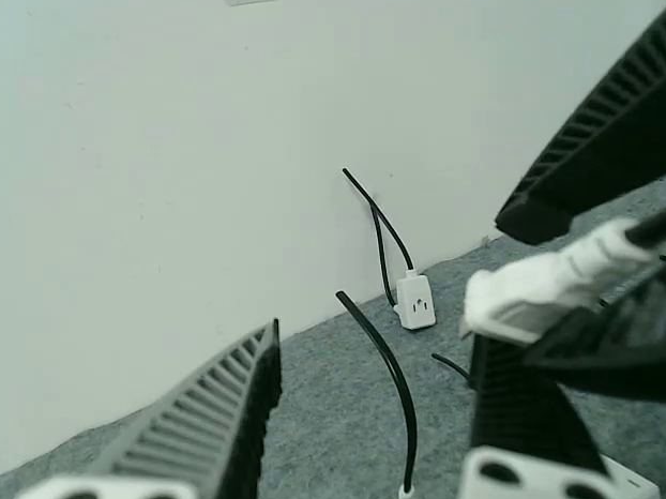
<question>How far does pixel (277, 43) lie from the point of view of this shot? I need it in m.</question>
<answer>About 0.461 m.</answer>
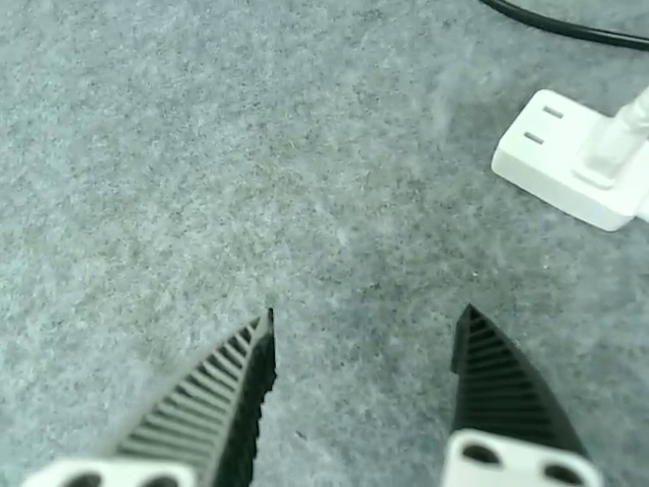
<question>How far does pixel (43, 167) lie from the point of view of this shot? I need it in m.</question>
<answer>About 0.245 m.</answer>
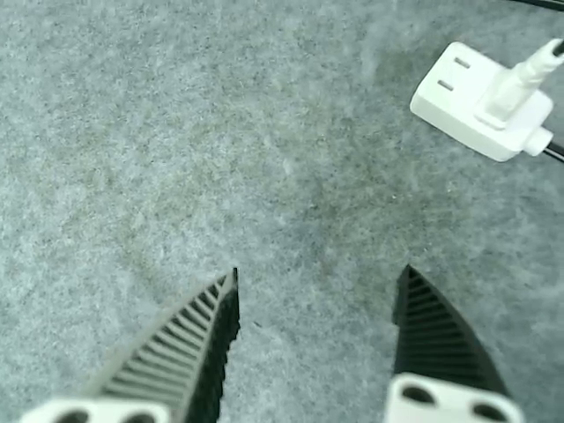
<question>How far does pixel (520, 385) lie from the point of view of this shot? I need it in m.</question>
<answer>About 0.161 m.</answer>
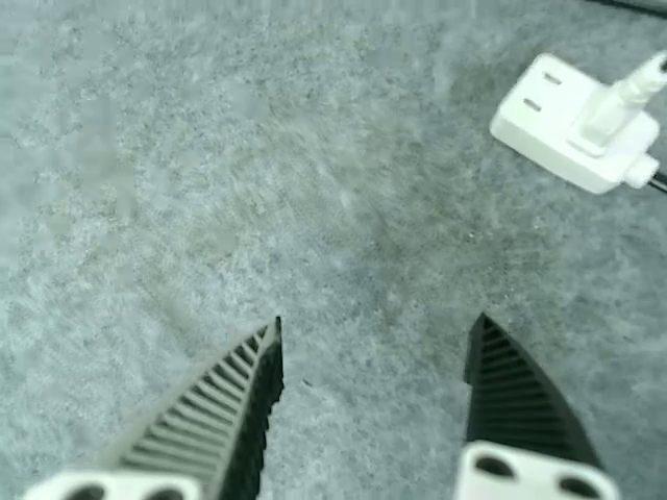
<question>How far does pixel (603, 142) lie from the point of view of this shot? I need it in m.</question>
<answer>About 0.156 m.</answer>
